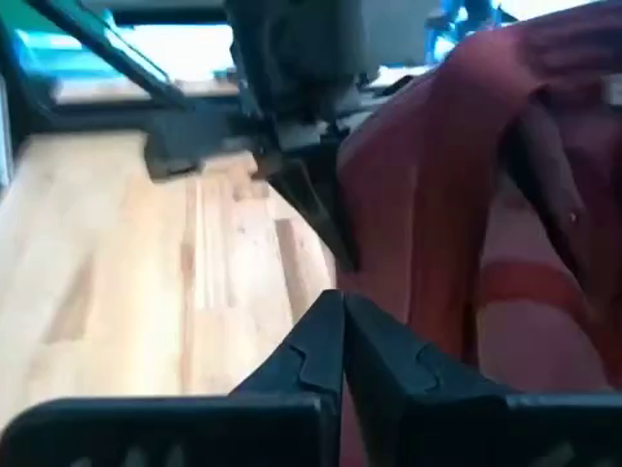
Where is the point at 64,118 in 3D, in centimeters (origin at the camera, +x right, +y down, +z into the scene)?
(-36.2, -16.8, 61.1)

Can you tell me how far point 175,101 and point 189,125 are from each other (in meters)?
0.482

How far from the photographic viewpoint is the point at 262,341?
36.6 centimetres

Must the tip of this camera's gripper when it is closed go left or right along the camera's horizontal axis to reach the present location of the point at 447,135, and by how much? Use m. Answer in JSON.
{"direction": "right", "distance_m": 0.039}

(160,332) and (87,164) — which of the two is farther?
(87,164)

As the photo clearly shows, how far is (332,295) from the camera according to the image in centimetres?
10.2

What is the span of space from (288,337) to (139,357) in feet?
1.042

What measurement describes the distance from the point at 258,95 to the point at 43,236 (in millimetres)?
364

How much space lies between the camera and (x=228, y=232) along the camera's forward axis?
0.468 meters

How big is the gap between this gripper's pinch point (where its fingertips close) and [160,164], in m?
0.114

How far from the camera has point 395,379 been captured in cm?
6.4

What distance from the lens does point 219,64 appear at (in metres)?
0.821

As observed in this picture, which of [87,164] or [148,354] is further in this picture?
[87,164]

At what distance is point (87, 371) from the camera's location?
33.7 centimetres

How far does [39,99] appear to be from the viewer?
59.7cm

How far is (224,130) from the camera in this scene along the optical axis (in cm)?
19.1

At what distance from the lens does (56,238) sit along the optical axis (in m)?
0.453

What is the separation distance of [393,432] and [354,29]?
15.3 centimetres

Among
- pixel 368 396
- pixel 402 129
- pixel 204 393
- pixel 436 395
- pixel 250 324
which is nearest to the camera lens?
pixel 436 395

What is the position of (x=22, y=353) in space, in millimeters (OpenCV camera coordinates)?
(-241, 100, 347)

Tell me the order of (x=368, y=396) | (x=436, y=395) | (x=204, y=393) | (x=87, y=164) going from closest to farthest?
(x=436, y=395) < (x=368, y=396) < (x=204, y=393) < (x=87, y=164)

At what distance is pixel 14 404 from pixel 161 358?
10.9 centimetres

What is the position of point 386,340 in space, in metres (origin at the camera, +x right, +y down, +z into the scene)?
(0.014, 0.019, 0.076)

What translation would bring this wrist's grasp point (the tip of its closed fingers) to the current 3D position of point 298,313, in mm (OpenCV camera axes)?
(-21, 55, 281)

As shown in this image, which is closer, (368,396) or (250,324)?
(368,396)

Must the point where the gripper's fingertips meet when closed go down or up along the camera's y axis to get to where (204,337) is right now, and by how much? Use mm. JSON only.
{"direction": "down", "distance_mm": 72}

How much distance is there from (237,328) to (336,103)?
0.231 metres
